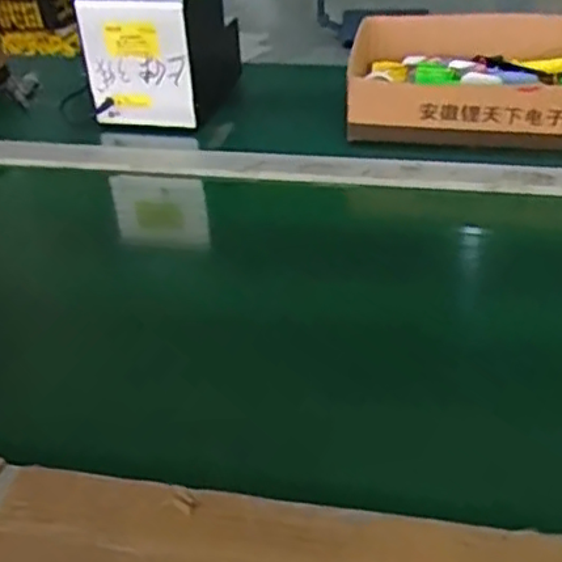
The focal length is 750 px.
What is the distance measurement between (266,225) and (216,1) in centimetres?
26.6

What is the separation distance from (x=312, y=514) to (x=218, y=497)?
5.7 centimetres

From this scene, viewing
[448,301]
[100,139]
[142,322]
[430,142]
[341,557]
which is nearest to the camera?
[341,557]

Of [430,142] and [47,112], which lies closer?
[430,142]

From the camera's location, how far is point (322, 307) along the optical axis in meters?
1.012

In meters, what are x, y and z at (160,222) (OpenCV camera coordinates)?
(-0.157, -0.077, 0.984)

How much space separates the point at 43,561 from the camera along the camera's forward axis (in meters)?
0.403

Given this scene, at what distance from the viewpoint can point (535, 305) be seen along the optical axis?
97.5 centimetres

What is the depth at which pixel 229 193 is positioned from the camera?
89.8cm

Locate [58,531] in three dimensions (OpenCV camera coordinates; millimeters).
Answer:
(-124, 140, 420)

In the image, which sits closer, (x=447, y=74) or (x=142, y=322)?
(x=447, y=74)

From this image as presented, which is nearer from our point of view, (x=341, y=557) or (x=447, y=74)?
(x=341, y=557)

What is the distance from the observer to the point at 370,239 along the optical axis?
0.938 meters

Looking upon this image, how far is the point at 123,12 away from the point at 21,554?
58.7 centimetres

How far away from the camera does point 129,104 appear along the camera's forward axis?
870 mm

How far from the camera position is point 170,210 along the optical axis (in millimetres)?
981

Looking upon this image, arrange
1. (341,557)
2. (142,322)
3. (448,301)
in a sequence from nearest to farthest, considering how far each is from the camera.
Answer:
(341,557) → (448,301) → (142,322)

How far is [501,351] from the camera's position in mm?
1010

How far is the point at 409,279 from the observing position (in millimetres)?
982

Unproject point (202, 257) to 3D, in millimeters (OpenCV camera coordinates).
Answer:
(-113, -34, 1083)

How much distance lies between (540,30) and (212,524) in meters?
0.737

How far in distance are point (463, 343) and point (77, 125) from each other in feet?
1.867

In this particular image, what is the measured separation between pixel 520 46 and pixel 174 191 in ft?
1.502
